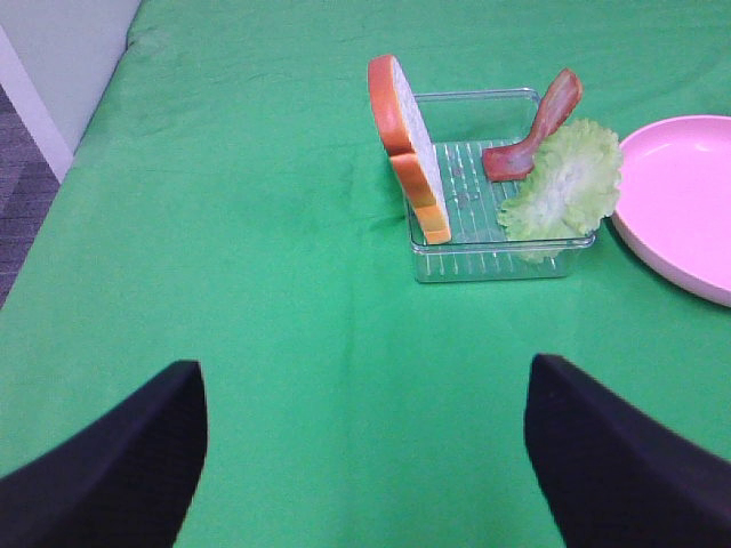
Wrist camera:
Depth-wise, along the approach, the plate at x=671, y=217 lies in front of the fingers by 13.5 inches.
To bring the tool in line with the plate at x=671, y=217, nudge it right.
